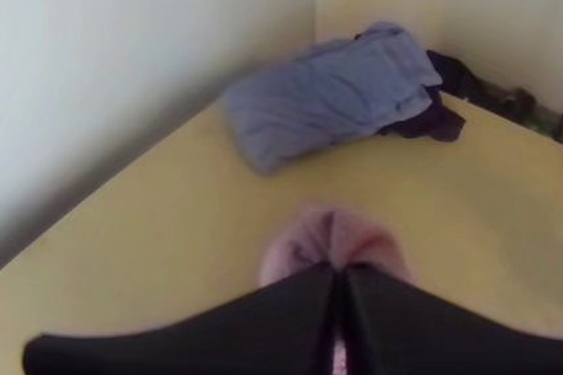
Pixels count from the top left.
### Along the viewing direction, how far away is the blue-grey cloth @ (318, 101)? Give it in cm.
65.6 cm.

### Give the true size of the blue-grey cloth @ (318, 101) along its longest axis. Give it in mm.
306 mm.

